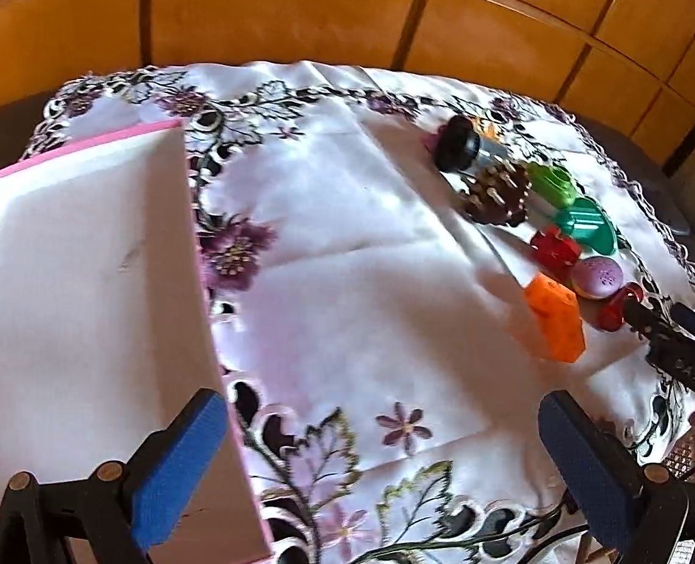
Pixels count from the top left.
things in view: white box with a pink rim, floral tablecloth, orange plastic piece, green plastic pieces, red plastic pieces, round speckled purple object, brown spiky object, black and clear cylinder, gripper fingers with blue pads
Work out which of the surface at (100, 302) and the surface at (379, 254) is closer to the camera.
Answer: surface at (100, 302)
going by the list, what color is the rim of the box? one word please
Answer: pink
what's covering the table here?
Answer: a white tablecloth with embroidered flowers
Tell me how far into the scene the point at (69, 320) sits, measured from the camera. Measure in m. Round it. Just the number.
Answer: 0.18
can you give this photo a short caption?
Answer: colorful odds and ends beside an open box
